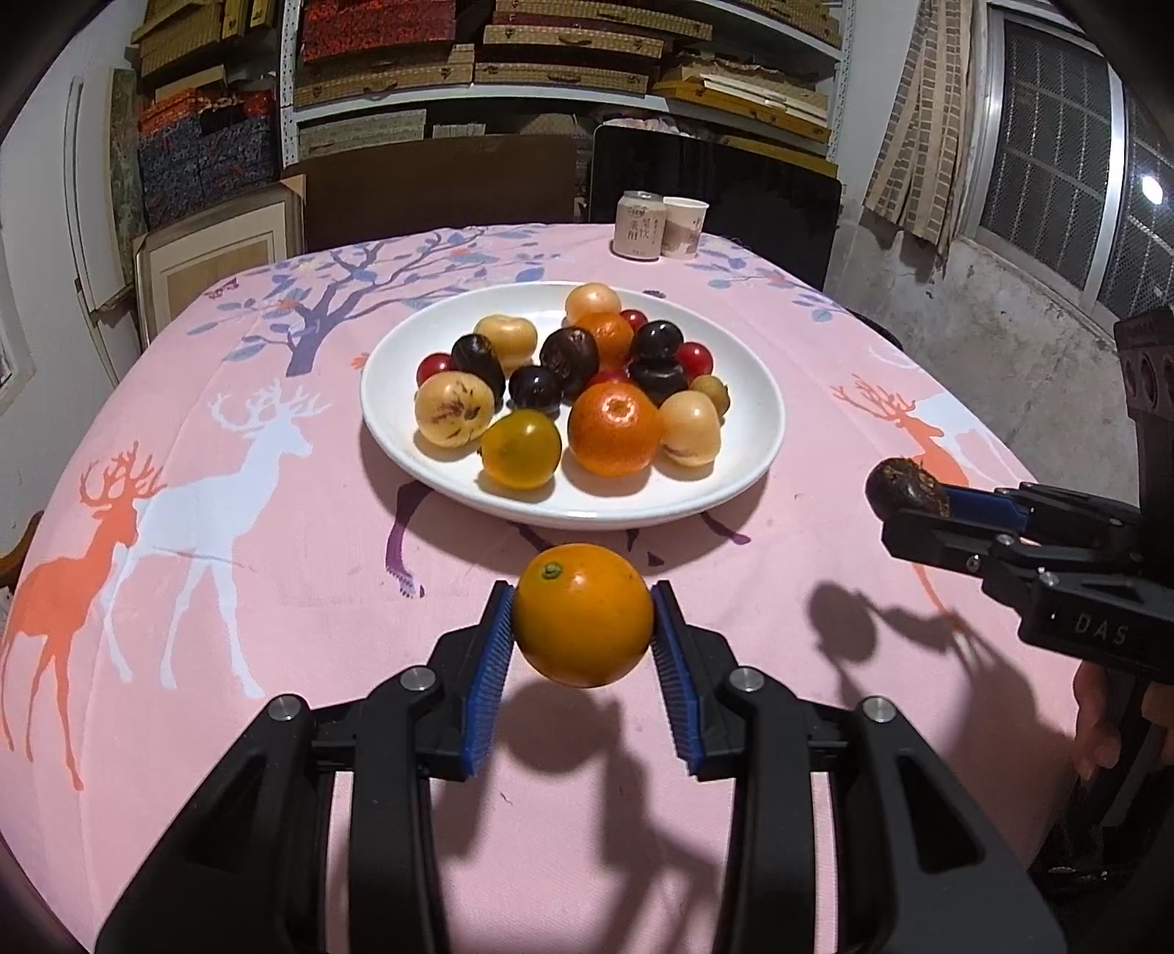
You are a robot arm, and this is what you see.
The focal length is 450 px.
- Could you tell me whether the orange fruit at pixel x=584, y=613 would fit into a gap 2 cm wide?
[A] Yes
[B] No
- [B] No
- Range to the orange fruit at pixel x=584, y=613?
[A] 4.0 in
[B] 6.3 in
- [A] 4.0 in
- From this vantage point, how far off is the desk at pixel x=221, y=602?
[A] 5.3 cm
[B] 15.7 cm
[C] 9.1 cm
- [B] 15.7 cm
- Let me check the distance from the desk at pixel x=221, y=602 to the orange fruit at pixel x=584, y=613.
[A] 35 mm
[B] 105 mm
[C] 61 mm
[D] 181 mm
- [D] 181 mm
